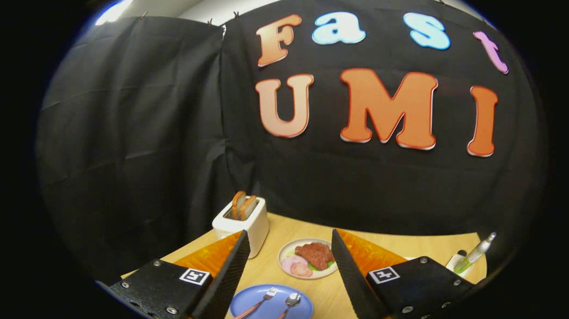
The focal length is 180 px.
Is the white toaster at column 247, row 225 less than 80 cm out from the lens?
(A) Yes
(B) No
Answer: (A) Yes
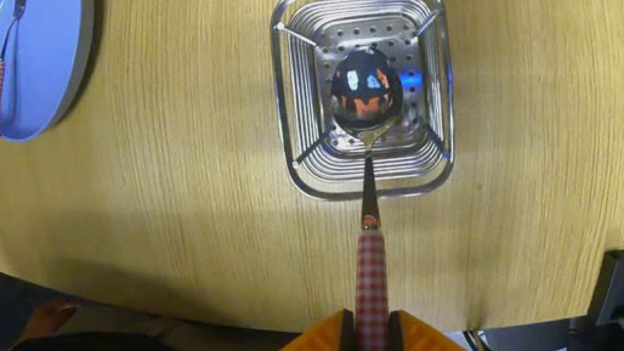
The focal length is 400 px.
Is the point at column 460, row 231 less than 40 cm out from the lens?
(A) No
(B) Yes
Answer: (B) Yes
